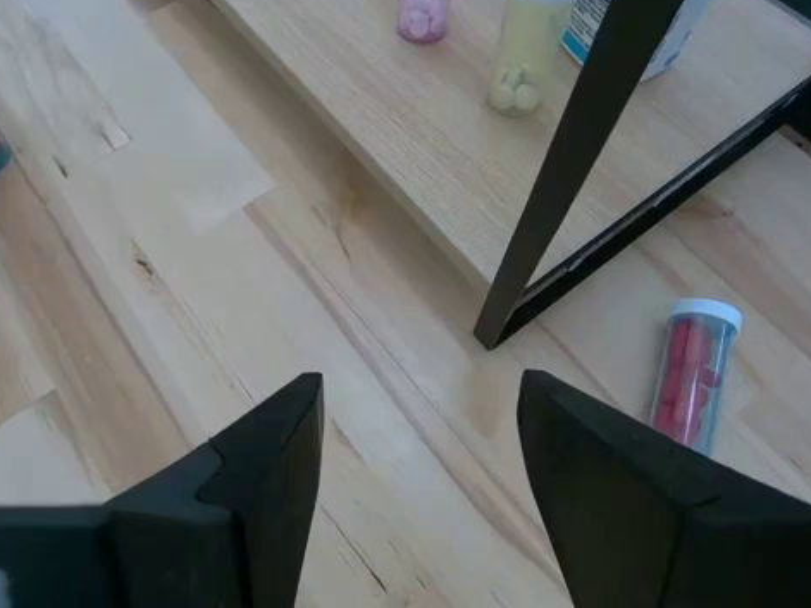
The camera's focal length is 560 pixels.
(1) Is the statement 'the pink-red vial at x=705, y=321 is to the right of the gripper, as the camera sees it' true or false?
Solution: true
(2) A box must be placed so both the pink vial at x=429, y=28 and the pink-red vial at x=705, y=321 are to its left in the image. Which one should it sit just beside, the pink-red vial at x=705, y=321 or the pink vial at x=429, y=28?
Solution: the pink-red vial
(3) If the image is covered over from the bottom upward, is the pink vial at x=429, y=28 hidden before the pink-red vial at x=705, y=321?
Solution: no
